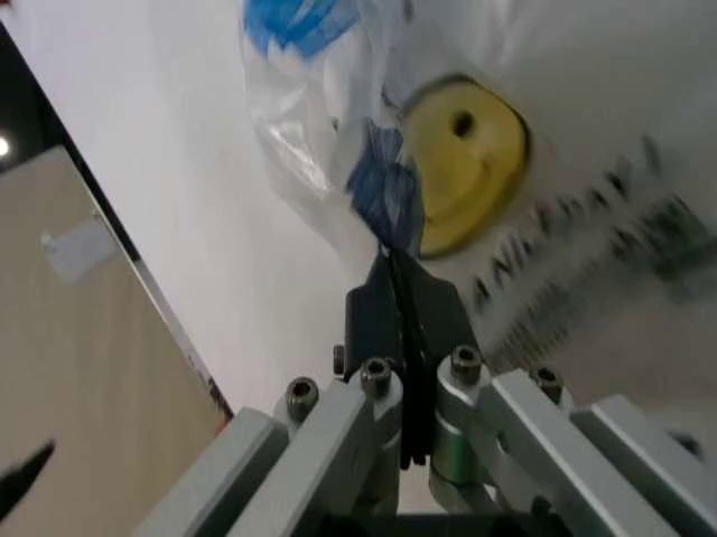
Of the surface at (234, 133) and the surface at (513, 350), the one in front from the camera's view is the surface at (513, 350).
Looking through the camera, the surface at (500, 44) is about 236 millimetres away.
Of the surface at (428, 251) and the surface at (108, 247), the lower depth value goes to the surface at (428, 251).
The z-distance from the camera to the surface at (115, 364) is 1929 millimetres.
A string stretched from the surface at (500, 44) to the surface at (234, 133) would measure 363 millimetres.
The surface at (84, 255) sits 2019 millimetres from the camera.
Measured in 3D, the distance from the surface at (428, 251) to the surface at (108, 247) is 2322 millimetres.
